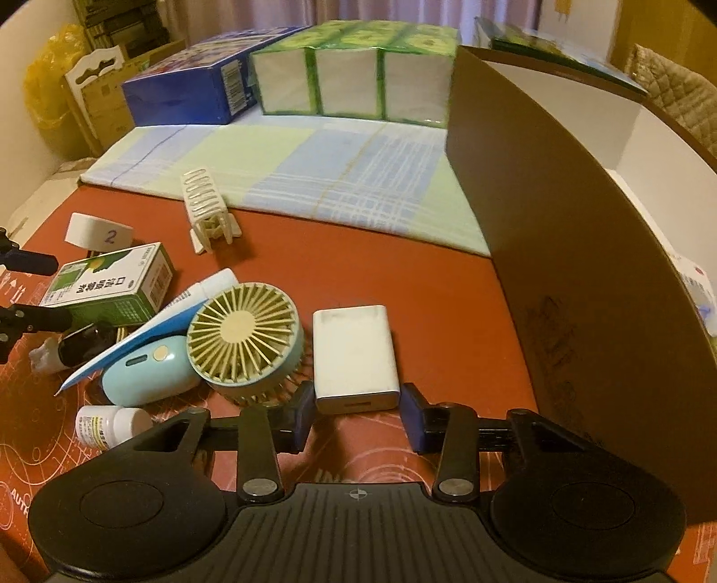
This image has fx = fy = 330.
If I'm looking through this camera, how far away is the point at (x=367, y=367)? About 14 cm from the camera.
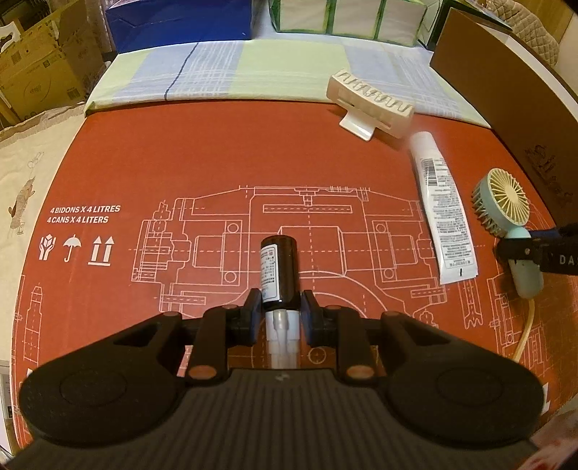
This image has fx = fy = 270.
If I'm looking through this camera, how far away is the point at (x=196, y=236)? About 19 cm from the camera.
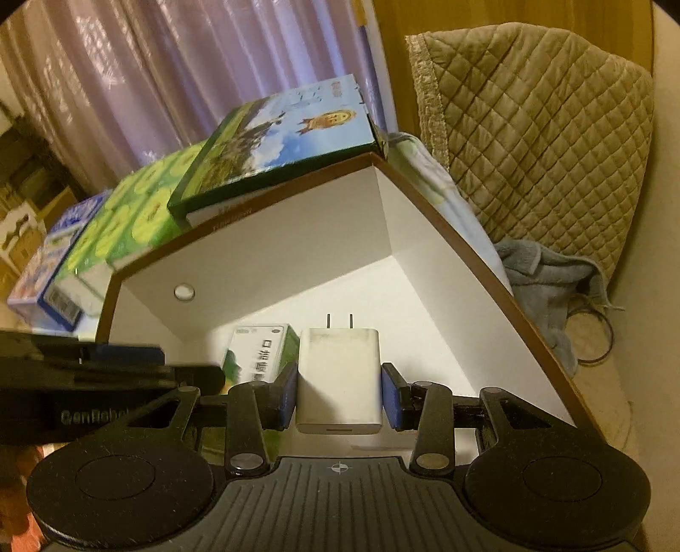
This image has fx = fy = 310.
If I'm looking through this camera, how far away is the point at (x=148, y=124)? About 112 cm from the camera.
